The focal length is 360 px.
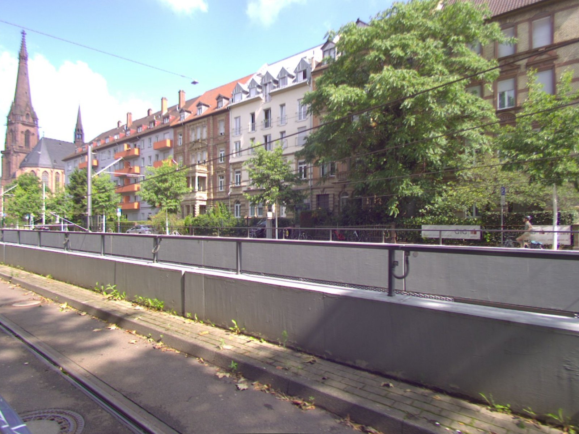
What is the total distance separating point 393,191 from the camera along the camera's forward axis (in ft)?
73.0

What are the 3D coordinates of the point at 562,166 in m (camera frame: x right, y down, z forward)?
(11.86, -2.16, 16.19)

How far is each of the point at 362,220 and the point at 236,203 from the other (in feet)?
68.4

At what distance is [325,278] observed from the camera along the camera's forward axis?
42.4ft

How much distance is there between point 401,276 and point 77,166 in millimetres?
81134

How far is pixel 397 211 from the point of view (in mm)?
22930

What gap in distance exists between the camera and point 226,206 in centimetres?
4455

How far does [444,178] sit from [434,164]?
5.54 metres

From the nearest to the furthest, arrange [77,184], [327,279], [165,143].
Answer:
[327,279] → [165,143] → [77,184]

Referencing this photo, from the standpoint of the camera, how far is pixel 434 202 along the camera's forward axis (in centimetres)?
2534

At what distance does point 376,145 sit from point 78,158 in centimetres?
7002

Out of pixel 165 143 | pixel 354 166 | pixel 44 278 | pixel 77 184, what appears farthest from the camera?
pixel 77 184

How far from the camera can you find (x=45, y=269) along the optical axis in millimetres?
8638

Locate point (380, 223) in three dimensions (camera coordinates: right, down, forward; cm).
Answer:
(649, 44, 2607)

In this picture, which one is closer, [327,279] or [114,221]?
[327,279]

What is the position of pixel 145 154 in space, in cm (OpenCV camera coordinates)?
(-2329, -975, 5743)

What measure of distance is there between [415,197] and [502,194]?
5832 millimetres

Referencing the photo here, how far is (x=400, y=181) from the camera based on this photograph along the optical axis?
23391 millimetres

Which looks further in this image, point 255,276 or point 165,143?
point 165,143

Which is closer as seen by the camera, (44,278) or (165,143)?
(44,278)

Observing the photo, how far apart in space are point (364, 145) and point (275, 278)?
16.2 metres

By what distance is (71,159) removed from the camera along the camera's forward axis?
76208mm

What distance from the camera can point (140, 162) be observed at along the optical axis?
58401 mm
